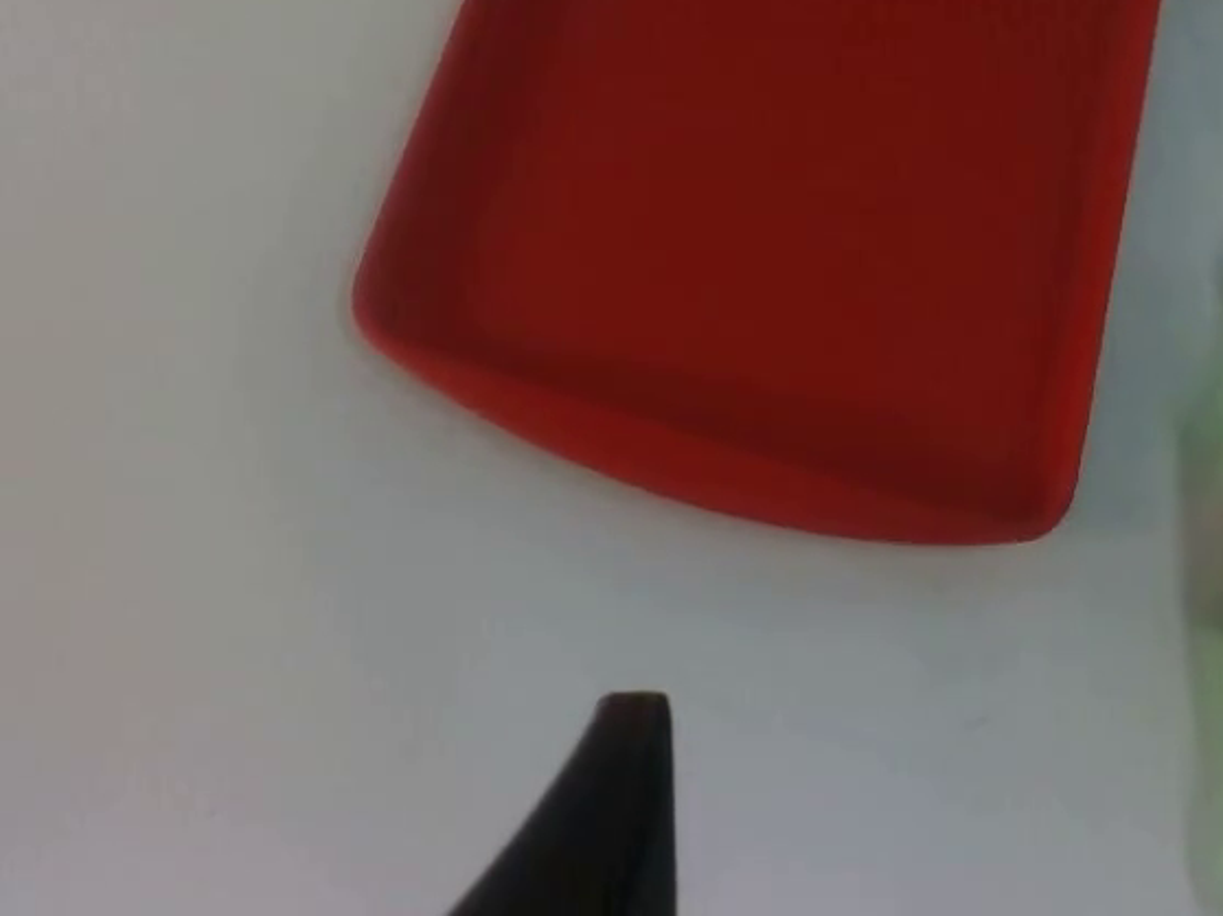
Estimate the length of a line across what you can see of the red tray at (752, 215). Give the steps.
True size ≈ 26.1 cm
Edges: (428, 100), (1117, 218)
Size in pixels = √((1117 − 428)² + (218 − 100)²) = 699 px
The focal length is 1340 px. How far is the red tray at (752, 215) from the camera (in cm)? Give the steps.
Distance = focal length × true size / size in pixels = 1340 × 26.1 / 699 = 50.0 cm
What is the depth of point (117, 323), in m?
0.447
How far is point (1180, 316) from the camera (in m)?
0.513
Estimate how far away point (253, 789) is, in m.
0.406
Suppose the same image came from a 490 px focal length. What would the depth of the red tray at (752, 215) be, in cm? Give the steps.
Distance = focal length × true size / size in pixels = 490 × 26.1 / 699 = 18.3 cm
